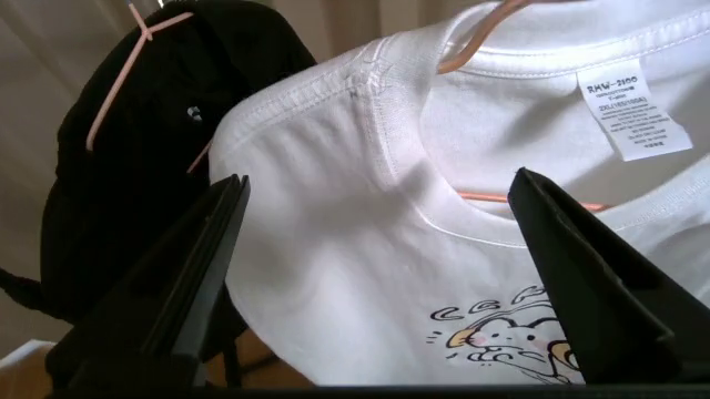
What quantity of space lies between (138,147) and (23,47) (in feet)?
1.190

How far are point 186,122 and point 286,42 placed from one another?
17.8 cm

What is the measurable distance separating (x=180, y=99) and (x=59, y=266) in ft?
0.684

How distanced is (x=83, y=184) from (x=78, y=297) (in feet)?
0.339

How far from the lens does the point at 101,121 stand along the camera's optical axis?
331 mm

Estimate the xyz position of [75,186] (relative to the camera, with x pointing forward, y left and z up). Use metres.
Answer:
(0.302, 0.235, 0.011)

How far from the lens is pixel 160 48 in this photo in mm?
370

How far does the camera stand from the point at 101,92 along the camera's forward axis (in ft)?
1.075

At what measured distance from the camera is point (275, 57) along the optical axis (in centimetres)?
46.8

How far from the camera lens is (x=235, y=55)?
1.357ft

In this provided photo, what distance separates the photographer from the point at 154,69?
1.223ft

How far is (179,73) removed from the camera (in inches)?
15.65

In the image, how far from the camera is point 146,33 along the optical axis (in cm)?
35.1

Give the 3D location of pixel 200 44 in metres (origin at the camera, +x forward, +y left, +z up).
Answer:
(0.401, 0.171, 0.176)

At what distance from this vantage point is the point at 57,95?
0.600 metres

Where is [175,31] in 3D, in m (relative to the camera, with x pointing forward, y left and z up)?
(0.376, 0.186, 0.179)
